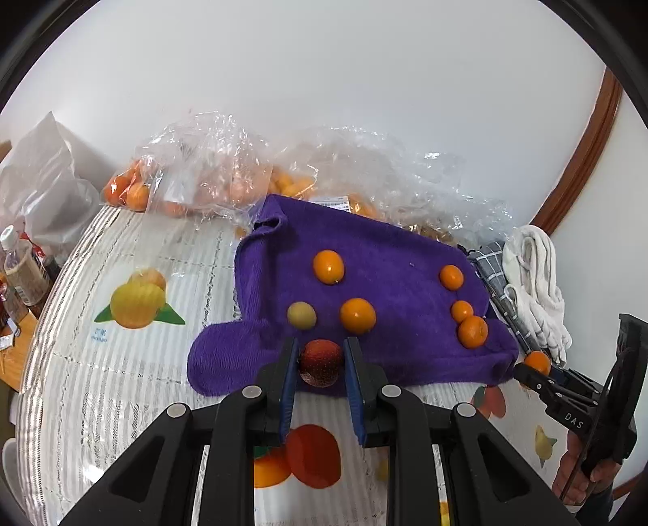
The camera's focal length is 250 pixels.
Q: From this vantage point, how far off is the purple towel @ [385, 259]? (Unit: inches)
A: 13.2 in.
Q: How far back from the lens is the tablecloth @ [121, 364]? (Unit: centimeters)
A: 13.8 cm.
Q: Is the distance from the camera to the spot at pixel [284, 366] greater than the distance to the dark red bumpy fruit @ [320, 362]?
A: No.
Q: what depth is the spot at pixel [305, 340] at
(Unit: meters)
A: 0.211 m.
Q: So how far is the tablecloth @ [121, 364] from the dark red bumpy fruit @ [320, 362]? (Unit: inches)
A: 6.2 in.
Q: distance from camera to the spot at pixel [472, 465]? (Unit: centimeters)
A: 4.1 cm.
